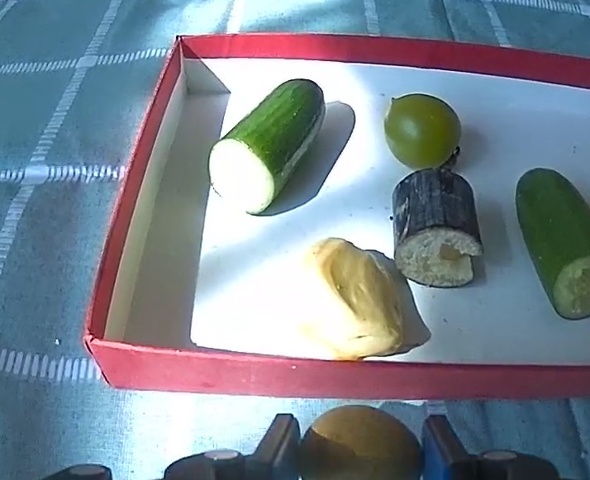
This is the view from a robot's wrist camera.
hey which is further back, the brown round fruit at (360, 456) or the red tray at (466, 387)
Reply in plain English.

Comparing the red tray at (466, 387) and the brown round fruit at (360, 456), the more distant object is the red tray.

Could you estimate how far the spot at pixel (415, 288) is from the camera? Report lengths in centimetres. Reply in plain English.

The depth of the spot at pixel (415, 288) is 24.2 centimetres.

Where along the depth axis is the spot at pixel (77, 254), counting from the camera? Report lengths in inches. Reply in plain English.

The camera is separated from the spot at pixel (77, 254) by 10.0 inches.

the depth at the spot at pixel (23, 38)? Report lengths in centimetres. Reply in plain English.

Measured from the camera, the spot at pixel (23, 38) is 37.5 centimetres away.

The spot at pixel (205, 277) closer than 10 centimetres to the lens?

Nope.

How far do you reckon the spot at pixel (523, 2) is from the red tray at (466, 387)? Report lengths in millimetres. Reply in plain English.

Taking depth into account, the spot at pixel (523, 2) and the red tray at (466, 387) are 348 millimetres apart.

